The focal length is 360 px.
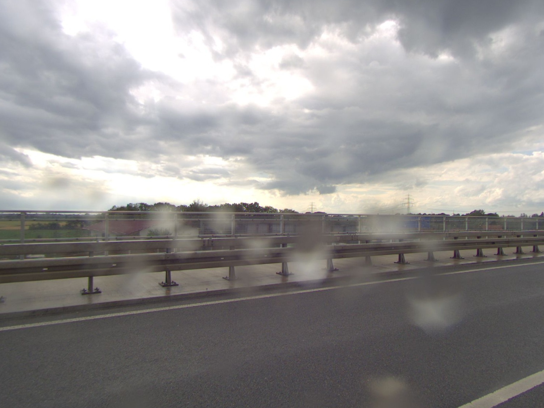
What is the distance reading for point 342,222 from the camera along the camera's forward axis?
50242 mm

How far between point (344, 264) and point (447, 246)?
4.05 m

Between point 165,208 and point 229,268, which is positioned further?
point 165,208

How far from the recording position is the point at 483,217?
18.8m

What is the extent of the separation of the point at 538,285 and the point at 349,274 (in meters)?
3.72

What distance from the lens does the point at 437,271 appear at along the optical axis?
29.2 ft

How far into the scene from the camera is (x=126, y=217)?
30.4ft

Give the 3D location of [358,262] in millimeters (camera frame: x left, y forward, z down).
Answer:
(-2245, 9386, 1461)

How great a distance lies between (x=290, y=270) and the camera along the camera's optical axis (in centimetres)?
800

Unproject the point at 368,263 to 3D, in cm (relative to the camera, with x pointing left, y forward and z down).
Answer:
(-248, 930, 149)

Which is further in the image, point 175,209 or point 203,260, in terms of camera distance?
point 175,209

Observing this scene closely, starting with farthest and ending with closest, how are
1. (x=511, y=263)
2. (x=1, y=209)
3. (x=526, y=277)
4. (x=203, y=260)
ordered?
1. (x=511, y=263)
2. (x=526, y=277)
3. (x=1, y=209)
4. (x=203, y=260)

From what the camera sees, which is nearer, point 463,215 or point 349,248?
point 349,248

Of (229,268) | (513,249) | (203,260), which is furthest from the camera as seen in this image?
(513,249)

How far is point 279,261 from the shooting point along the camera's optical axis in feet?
26.4

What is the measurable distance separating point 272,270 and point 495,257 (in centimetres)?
767

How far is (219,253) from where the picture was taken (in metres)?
6.91

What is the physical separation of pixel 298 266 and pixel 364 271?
1.50m

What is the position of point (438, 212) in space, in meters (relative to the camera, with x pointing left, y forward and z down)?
(-7.59, 16.65, 0.39)

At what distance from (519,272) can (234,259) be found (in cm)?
703

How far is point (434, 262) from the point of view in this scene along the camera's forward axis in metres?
9.77

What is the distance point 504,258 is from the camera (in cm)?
1165

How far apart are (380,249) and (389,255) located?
1901mm
